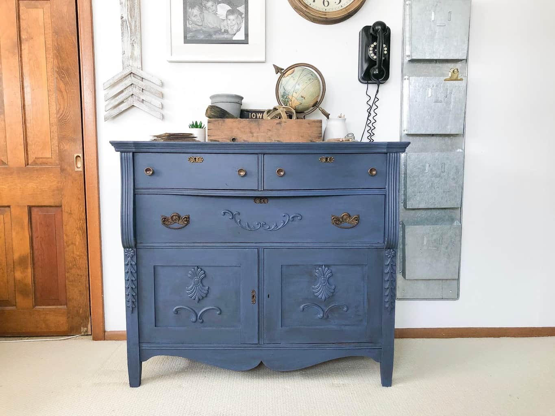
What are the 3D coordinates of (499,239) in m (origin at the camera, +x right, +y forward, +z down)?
(1.33, 2.25, 0.19)

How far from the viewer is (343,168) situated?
163 centimetres

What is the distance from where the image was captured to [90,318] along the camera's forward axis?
2.26m

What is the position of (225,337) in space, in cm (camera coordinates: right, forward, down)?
(-24, 170, 59)

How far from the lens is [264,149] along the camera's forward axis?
5.29 ft

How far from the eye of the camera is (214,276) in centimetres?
168

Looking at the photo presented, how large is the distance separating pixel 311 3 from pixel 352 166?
1.02m

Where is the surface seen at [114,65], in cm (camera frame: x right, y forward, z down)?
(-90, 209, -79)

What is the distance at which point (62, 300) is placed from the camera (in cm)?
225

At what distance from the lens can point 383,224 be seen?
5.47ft

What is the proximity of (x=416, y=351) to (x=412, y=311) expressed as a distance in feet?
0.80

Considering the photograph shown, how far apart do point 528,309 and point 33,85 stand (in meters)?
3.21

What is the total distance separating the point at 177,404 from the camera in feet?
5.36

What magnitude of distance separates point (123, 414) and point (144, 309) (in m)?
0.42

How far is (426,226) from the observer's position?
7.18ft

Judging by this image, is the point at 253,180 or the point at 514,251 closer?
the point at 253,180

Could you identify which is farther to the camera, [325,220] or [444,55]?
[444,55]

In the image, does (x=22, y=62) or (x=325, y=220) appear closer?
(x=325, y=220)

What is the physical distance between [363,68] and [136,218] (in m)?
1.43

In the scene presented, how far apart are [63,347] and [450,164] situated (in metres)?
2.44

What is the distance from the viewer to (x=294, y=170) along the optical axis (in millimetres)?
1629
